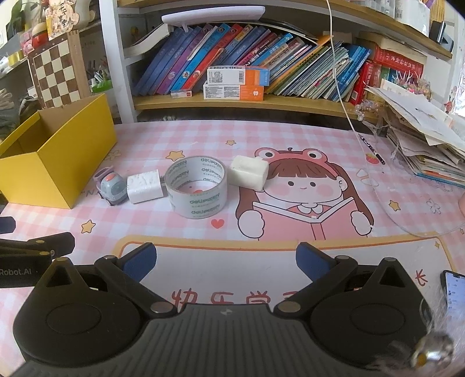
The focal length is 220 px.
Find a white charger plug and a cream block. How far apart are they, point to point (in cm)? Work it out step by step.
White charger plug: pixel (145, 187), depth ≈ 29.2 cm
Cream block: pixel (250, 172), depth ≈ 30.5 cm
Difference across the image ≈ 14.9 cm
Depth difference = 30.5 - 29.2 = 1.3 cm
Distance = sqrt(difference across the image^2 + depth difference^2) = sqrt(14.9^2 + 1.3^2) = 15.0 cm
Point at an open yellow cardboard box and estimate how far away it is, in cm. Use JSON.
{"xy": [55, 162], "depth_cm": 25.3}
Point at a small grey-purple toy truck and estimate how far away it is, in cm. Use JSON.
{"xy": [112, 187], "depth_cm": 28.1}
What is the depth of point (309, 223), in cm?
27.2
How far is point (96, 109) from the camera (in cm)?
34.5
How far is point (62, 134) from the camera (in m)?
0.26
